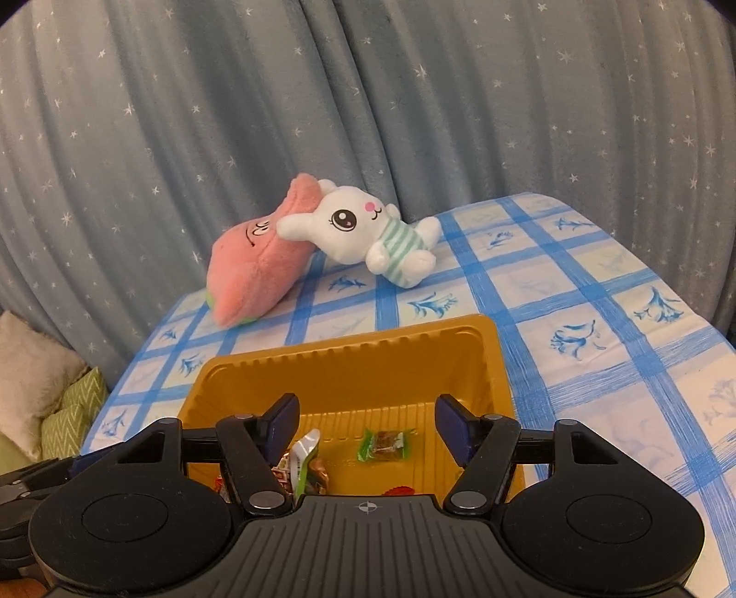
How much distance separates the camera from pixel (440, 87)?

Approximately 48.1 cm.

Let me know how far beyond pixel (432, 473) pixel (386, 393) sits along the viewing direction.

Approximately 5.3 cm.

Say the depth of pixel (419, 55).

Approximately 42.8 cm.

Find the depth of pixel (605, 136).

Approximately 50.1 cm.

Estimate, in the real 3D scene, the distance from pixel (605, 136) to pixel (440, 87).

Approximately 36.1 cm.

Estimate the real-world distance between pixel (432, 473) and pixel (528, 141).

Approximately 63.3 cm.

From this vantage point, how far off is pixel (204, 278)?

Approximately 71.2 cm.

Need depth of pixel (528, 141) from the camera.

Approximately 56.4 cm.

